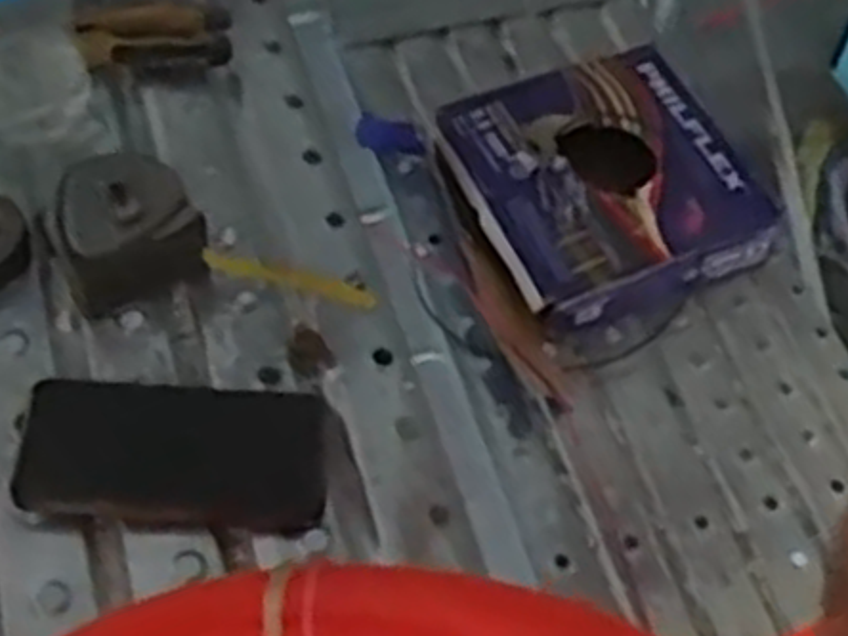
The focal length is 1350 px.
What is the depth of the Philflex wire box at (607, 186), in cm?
135.7
